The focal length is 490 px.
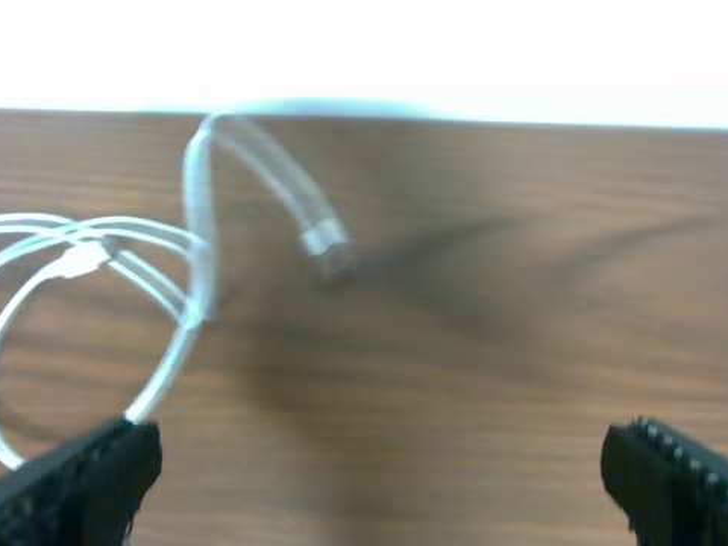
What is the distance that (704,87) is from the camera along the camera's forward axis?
25.0 cm

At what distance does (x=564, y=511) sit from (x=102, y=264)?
0.231m

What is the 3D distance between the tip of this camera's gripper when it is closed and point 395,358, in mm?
120

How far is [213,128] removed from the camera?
26.8 centimetres

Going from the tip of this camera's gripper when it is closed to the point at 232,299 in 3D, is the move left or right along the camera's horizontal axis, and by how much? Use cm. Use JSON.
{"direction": "left", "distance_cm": 6.3}

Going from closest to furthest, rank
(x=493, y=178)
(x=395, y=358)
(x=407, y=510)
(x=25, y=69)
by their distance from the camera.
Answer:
(x=407, y=510) → (x=395, y=358) → (x=493, y=178) → (x=25, y=69)

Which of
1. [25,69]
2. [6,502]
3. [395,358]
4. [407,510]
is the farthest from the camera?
[25,69]

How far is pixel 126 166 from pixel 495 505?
0.239 meters

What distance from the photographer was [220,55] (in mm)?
256

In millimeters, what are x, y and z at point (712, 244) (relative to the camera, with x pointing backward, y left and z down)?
(-227, -166, -13)

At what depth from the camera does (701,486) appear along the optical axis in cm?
6.6

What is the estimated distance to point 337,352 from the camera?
0.217 meters

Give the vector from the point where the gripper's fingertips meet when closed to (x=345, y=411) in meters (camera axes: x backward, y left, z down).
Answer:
(-0.112, 0.011, 0.024)

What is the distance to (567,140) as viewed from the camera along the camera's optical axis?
0.833ft

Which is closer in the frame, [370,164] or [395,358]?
[395,358]

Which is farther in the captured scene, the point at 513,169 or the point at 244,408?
the point at 513,169

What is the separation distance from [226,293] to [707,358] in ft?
0.708

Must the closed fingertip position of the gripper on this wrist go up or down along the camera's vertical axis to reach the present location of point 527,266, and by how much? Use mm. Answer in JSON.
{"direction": "up", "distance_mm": 37}

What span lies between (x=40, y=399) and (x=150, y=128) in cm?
14.5

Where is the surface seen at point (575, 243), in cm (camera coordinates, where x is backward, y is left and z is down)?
(-23.1, -10.1, -1.4)

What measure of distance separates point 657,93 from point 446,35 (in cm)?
12.1

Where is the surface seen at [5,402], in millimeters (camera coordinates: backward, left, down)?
(-216, 154, 56)

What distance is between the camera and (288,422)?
8.14 inches

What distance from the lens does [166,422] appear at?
209mm

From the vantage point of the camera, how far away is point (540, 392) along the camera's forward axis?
205 mm

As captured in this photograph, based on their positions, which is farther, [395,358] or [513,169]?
[513,169]

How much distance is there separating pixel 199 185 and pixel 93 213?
0.177ft
